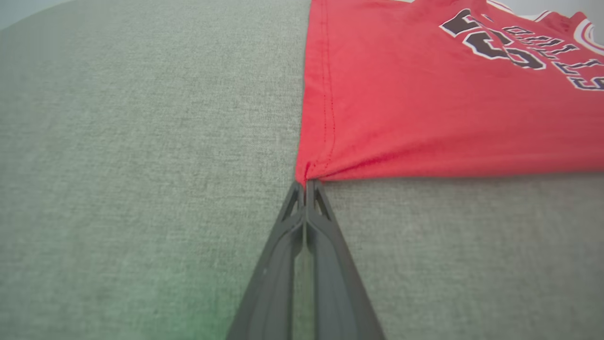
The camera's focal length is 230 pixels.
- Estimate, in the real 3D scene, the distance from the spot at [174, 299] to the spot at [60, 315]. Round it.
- approx. 4 cm
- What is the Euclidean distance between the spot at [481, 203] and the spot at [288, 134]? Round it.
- approx. 11 cm
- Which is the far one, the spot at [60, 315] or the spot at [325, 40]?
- the spot at [325, 40]
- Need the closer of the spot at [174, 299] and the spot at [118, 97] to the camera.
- the spot at [174, 299]
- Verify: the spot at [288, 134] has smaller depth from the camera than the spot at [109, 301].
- no
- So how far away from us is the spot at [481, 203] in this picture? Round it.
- approx. 11 cm
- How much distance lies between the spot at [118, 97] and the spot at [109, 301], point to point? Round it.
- approx. 12 cm
